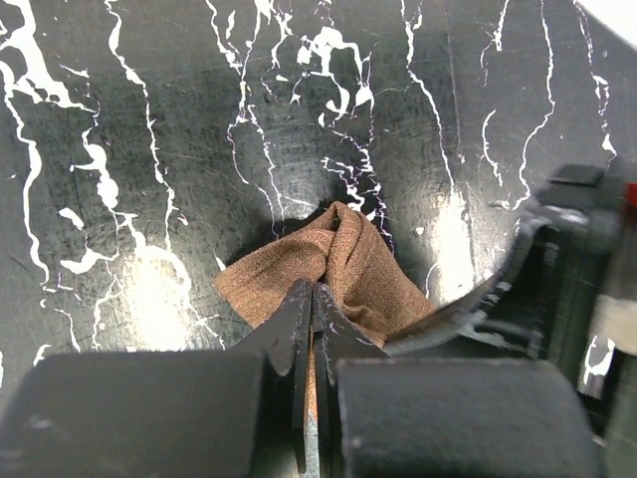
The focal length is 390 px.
The photo places the spot at pixel (593, 132) at a depth of 9 inches.
The photo places the spot at pixel (395, 205) at a depth of 8 inches.
The photo places the spot at pixel (211, 277) at a depth of 7 inches.
The photo places the spot at pixel (402, 302) at a depth of 7 inches.
The photo places the spot at pixel (166, 125) at a depth of 7 inches.
The photo places the spot at pixel (600, 158) at a depth of 9 inches.
